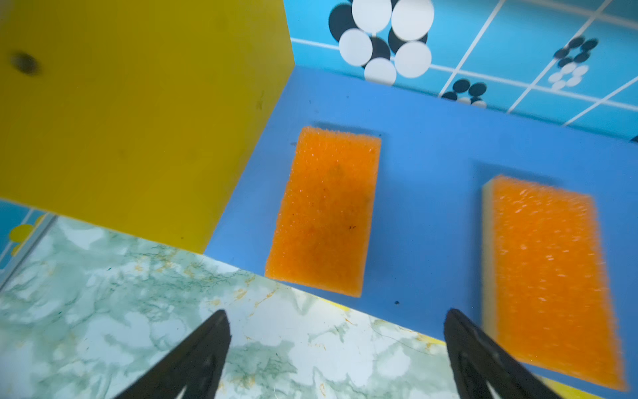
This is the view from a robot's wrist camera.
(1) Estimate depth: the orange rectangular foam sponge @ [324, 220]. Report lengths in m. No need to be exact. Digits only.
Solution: 0.16
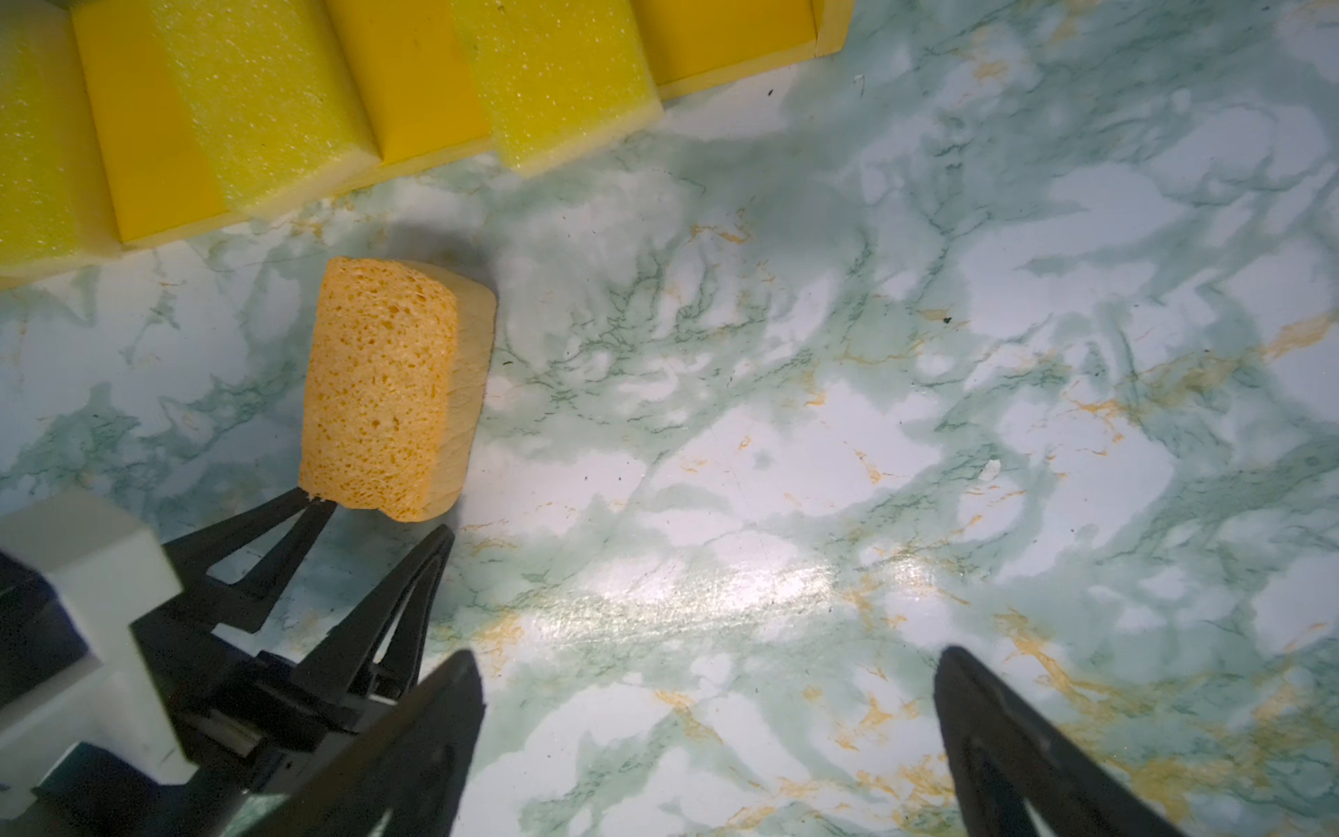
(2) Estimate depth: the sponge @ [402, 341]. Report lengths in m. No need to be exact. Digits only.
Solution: 0.21
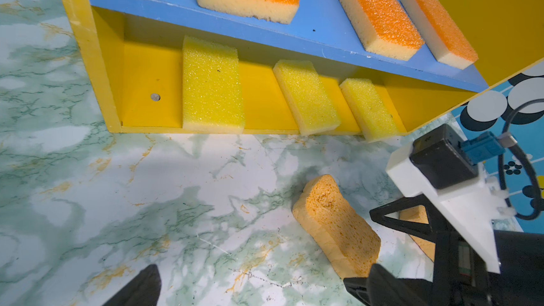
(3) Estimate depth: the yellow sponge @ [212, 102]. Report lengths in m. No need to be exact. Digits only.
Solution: 0.24
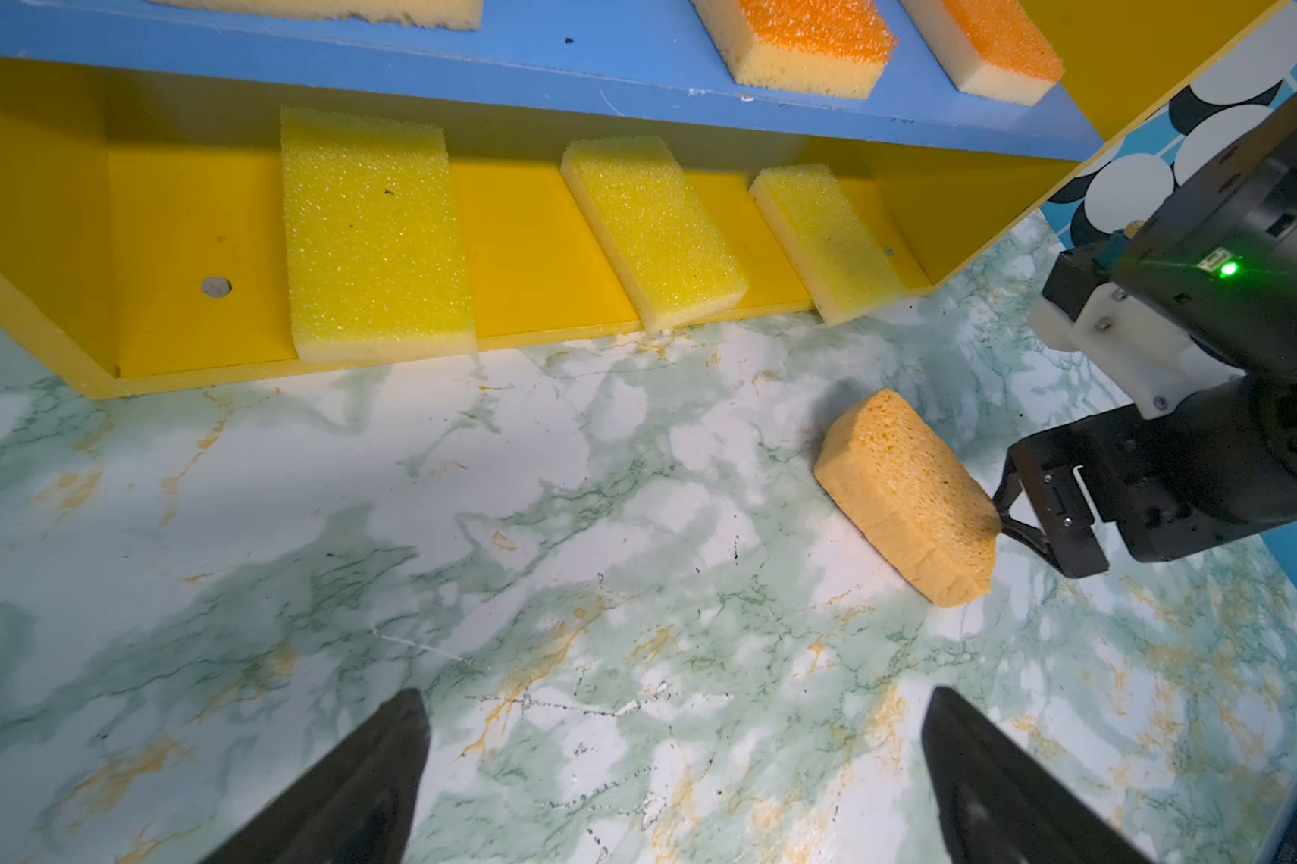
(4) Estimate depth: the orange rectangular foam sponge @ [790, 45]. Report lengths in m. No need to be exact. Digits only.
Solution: 0.17
